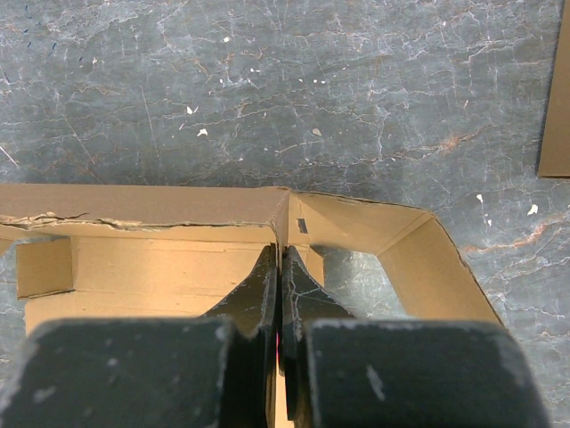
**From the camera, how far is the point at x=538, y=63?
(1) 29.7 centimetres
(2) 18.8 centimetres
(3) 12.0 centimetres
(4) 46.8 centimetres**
1

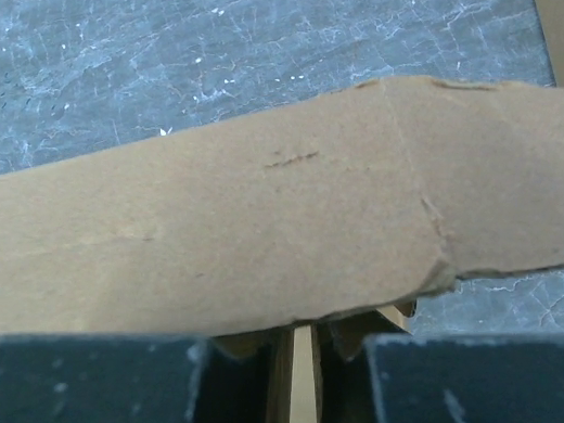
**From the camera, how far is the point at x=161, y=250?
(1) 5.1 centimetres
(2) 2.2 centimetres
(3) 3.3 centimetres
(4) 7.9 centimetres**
4

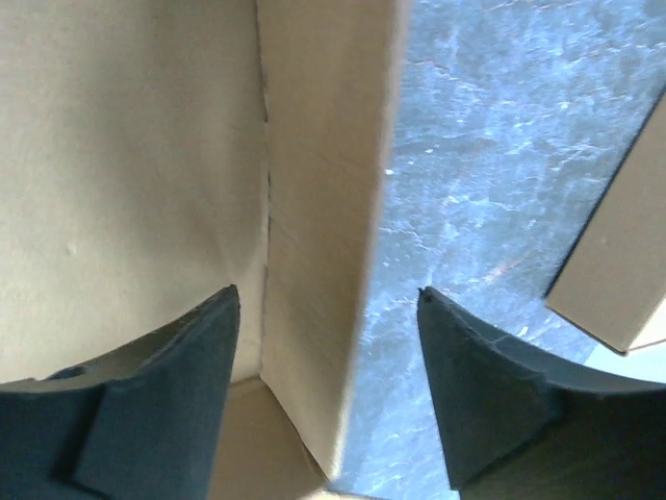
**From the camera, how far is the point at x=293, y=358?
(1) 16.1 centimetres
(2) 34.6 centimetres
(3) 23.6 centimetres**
1

